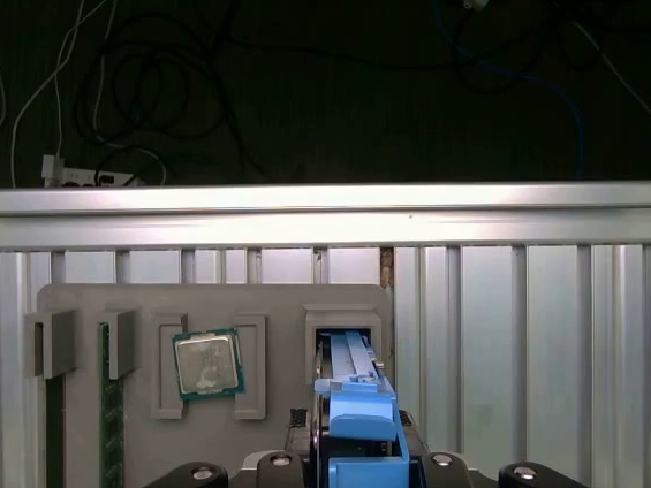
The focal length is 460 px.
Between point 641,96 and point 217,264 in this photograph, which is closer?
point 217,264

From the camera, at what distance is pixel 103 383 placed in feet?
0.791

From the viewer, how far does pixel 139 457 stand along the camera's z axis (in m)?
0.264

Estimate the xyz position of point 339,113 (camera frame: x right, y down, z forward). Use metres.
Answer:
(0.034, -0.320, 1.121)

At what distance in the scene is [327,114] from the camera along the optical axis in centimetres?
112.1

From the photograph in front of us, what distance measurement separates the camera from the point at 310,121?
1.120m

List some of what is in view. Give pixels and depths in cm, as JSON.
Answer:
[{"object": "worktop", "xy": [534, 352], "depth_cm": 27.5}, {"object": "processor chip", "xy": [207, 366], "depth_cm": 25.3}, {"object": "grey tray", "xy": [270, 305], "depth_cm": 26.5}]

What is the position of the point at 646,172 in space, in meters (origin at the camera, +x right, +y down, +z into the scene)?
(0.801, -0.179, 1.125)

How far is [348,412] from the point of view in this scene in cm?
12.7

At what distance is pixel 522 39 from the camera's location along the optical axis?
1123 millimetres

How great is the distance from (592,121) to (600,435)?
1.070 metres

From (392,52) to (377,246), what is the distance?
0.977m

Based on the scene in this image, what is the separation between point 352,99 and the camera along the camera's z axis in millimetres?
1121

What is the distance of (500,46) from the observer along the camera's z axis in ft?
3.685

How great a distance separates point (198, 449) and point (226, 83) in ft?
3.328

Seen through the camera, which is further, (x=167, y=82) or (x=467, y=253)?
(x=167, y=82)

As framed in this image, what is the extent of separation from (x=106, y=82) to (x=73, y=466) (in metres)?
1.087

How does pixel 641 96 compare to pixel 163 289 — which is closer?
pixel 163 289
